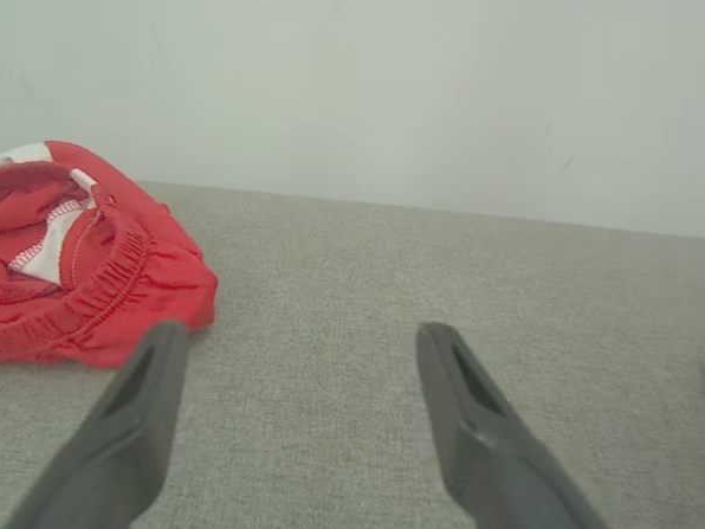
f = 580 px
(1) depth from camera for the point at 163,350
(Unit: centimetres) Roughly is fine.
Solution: 9 centimetres
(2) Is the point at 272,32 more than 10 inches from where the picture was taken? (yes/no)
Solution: yes
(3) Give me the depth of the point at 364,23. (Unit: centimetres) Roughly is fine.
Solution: 57 centimetres
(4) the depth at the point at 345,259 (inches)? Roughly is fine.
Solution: 14 inches
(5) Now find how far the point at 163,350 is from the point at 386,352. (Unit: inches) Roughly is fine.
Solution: 8 inches
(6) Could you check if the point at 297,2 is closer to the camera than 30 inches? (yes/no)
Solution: yes
